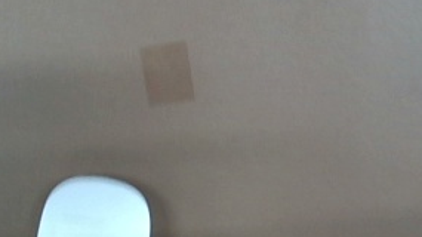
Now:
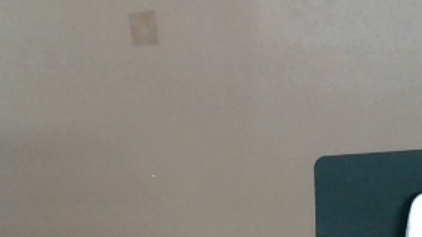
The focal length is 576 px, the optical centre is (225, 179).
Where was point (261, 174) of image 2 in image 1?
out of view
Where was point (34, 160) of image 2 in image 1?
out of view
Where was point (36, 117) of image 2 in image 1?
out of view
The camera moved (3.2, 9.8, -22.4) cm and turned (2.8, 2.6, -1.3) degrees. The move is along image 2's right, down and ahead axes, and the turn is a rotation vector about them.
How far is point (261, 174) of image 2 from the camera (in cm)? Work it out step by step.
Match in image 1: out of view, so can't triangulate
Depth by eye: about 55.3 cm
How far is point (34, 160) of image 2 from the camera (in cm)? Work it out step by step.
Match in image 1: out of view, so can't triangulate
Depth by eye: about 53.6 cm
